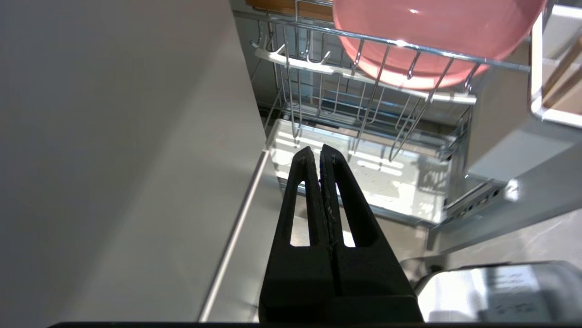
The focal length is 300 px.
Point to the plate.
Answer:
[432, 31]

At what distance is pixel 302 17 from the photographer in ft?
1.282

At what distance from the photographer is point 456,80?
35.6 centimetres

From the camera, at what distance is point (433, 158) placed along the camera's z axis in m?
0.634

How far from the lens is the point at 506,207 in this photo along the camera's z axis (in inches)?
17.61

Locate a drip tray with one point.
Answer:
[363, 173]

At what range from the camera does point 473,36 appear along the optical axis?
1.071 feet

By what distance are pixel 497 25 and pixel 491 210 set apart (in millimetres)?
297

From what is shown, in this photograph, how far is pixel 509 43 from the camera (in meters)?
0.307

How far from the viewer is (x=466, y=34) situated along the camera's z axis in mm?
328

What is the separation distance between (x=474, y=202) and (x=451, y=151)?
5.23 inches

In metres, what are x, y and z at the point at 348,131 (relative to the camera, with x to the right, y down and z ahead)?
(0.124, -0.080, 0.638)

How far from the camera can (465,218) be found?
54.5 centimetres

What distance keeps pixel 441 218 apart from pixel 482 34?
0.394m

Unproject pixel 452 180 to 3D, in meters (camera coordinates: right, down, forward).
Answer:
(0.330, 0.024, 0.600)
